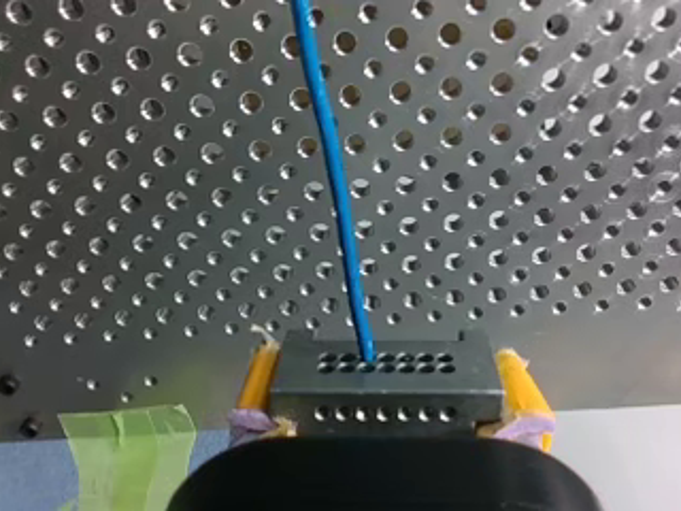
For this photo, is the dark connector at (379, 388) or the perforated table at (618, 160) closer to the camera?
In the comparison between the dark connector at (379, 388) and the perforated table at (618, 160), the closer to the camera is the dark connector.
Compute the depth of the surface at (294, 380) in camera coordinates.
The image puts the surface at (294, 380) at a depth of 11.2 cm.
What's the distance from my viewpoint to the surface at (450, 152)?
The range from the camera to the surface at (450, 152) is 26.5 cm.
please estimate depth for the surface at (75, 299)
The surface at (75, 299) has a depth from the camera of 31.2 cm.
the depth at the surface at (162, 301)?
In camera coordinates, the surface at (162, 301) has a depth of 31.1 cm.
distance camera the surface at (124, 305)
The depth at the surface at (124, 305) is 31.3 cm.
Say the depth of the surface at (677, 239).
The surface at (677, 239) lies at roughly 28.3 cm from the camera.
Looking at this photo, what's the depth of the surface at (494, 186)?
From the lens, the surface at (494, 186) is about 27.2 cm away.
